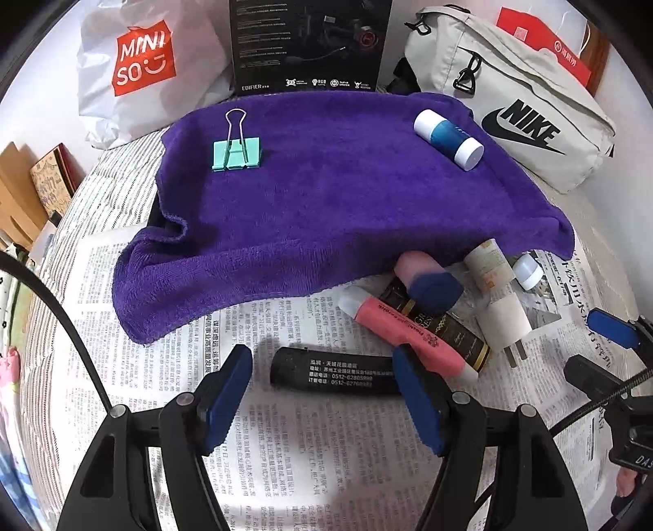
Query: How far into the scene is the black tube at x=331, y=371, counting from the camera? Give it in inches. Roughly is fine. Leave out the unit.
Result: 5
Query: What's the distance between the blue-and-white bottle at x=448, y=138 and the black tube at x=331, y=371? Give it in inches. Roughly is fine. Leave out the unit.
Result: 9
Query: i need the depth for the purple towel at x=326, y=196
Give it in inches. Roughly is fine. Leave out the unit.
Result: 7
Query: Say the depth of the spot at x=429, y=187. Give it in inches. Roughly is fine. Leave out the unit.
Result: 8
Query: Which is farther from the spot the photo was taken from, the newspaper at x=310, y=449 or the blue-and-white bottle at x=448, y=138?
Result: blue-and-white bottle
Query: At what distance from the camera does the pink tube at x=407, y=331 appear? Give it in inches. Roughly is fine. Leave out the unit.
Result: 5
